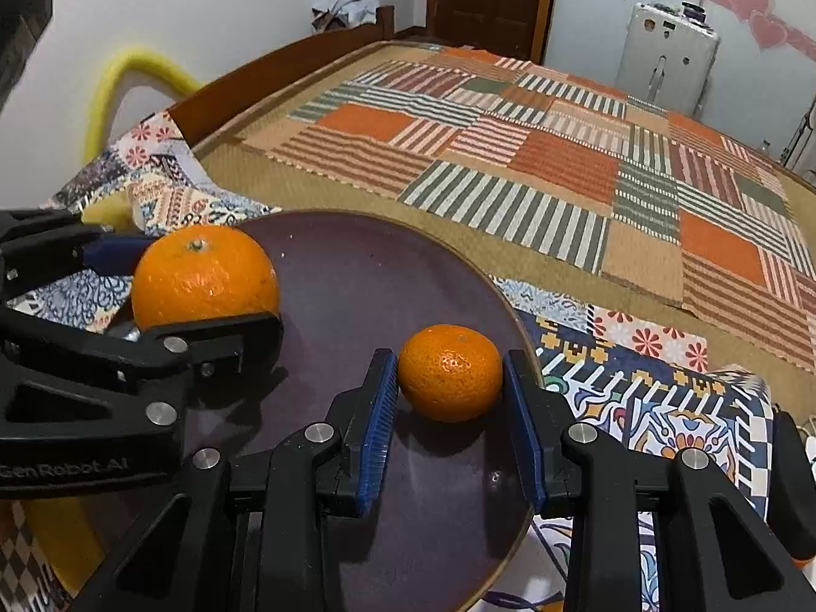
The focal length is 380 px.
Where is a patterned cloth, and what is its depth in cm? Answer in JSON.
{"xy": [561, 166], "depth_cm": 62.5}
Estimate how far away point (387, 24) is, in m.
1.078
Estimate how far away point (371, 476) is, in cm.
7.4
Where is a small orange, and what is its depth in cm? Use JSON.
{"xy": [448, 365], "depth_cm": 11.0}
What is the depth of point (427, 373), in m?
0.110
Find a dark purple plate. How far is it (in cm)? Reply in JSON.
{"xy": [363, 282], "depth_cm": 17.2}
